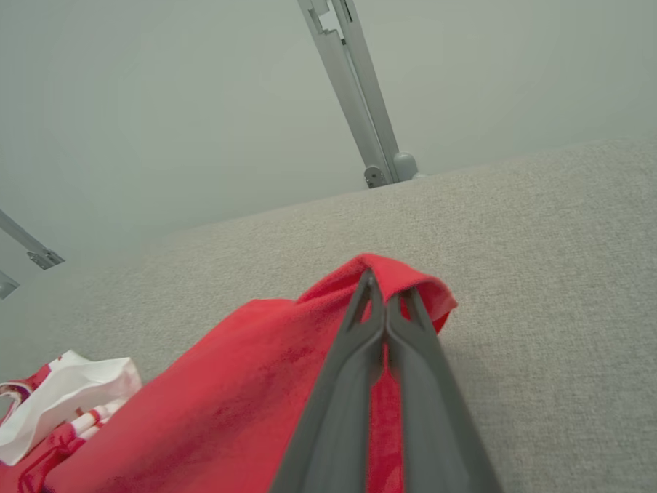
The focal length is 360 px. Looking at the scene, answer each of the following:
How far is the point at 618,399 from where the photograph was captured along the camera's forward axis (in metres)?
0.147

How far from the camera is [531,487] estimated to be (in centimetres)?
14.0

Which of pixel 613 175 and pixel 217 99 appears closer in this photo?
pixel 613 175

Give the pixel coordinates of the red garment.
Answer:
[235,395]

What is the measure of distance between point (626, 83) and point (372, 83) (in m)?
0.381

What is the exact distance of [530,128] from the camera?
1.824 feet

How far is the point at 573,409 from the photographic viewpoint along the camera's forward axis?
15.3 centimetres

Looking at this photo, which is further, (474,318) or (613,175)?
(613,175)

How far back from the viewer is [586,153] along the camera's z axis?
28.6 centimetres

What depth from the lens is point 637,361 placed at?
0.154 m

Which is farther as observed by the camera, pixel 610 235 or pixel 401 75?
pixel 401 75

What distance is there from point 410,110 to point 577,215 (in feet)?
1.354

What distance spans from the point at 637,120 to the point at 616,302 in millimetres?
511

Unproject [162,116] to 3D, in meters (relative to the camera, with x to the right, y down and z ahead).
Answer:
(-0.301, -0.237, 0.694)

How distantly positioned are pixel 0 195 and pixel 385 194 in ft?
3.464

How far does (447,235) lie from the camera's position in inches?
10.61

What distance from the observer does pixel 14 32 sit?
2.108 ft

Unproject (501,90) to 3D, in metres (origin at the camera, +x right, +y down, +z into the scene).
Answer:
(0.269, -0.243, 0.529)
